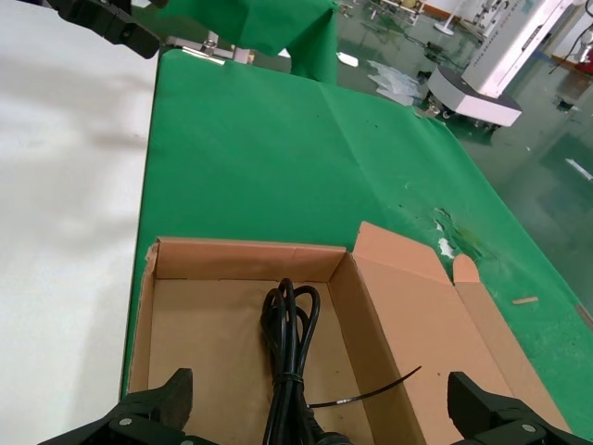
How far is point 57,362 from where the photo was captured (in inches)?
9.71

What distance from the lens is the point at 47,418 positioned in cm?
22.4

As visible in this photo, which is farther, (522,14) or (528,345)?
(522,14)

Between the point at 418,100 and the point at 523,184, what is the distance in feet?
3.614

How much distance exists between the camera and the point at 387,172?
579 mm

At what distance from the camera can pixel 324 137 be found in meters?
0.585

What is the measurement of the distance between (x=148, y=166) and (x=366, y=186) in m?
0.295

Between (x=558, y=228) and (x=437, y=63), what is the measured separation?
2537 millimetres

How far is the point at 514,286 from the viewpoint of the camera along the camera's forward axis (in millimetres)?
491

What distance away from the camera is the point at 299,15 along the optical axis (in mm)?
1211

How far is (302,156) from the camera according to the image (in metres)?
0.529

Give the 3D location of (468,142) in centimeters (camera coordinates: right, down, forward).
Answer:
(133.9, -65.2, 284.7)

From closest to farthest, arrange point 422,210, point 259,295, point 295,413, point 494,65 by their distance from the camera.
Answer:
1. point 295,413
2. point 259,295
3. point 422,210
4. point 494,65

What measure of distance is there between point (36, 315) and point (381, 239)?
1.033 feet

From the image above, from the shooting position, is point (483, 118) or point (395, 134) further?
point (483, 118)

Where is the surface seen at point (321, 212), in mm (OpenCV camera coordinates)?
(28, -15, 460)

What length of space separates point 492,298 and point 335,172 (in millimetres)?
266

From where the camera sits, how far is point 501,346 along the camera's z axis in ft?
1.326

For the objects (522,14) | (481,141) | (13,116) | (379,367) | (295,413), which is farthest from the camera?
(481,141)

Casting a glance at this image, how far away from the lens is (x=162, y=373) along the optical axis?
0.269 metres

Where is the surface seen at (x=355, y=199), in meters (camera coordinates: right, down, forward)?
(0.078, -0.035, 0.502)

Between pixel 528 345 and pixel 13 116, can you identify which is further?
pixel 528 345

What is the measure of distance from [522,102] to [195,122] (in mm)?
4411
